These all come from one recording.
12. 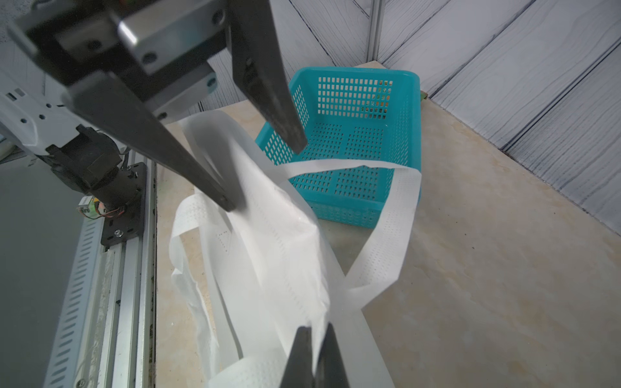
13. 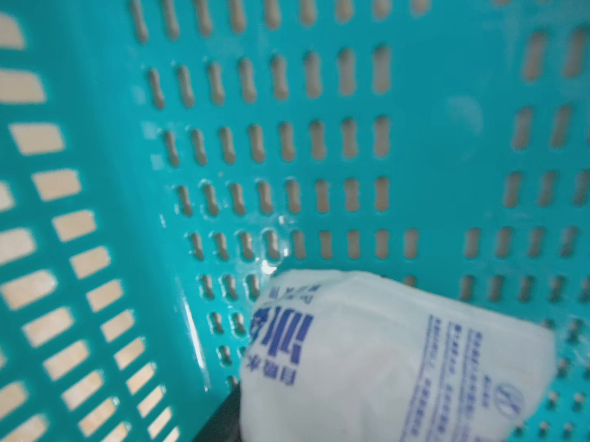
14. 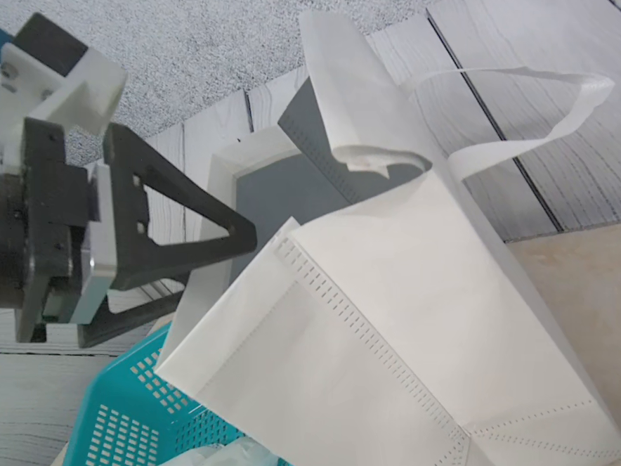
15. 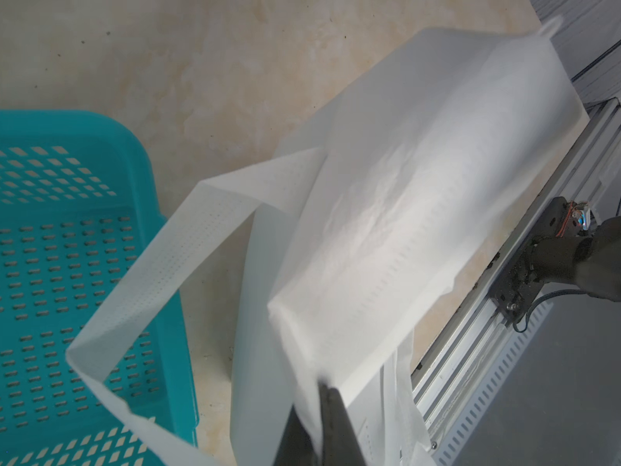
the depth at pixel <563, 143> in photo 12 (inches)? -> 14.0
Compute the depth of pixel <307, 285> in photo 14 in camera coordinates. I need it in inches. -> 8.5
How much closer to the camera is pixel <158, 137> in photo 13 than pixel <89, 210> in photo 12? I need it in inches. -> 13.4
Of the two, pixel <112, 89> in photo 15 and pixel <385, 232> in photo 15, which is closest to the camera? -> pixel <385, 232> in photo 15
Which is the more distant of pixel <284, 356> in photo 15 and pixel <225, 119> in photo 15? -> pixel <225, 119> in photo 15
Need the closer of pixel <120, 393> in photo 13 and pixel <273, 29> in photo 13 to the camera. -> pixel <273, 29> in photo 13
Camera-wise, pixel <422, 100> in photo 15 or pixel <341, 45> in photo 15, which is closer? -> pixel <422, 100> in photo 15
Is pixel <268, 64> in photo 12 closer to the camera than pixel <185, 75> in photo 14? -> yes
